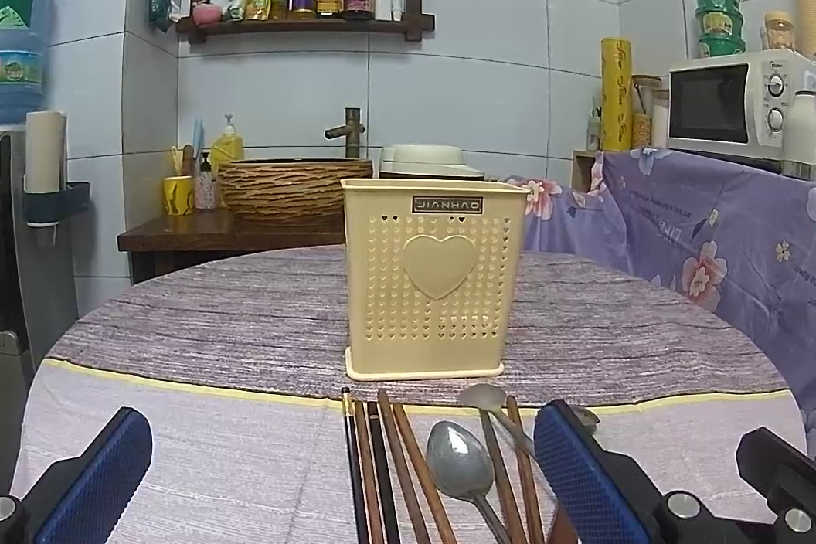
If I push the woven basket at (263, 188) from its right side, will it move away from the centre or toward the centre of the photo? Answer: Away from the centre.
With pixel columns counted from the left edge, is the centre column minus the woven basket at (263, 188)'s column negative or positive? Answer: Positive.
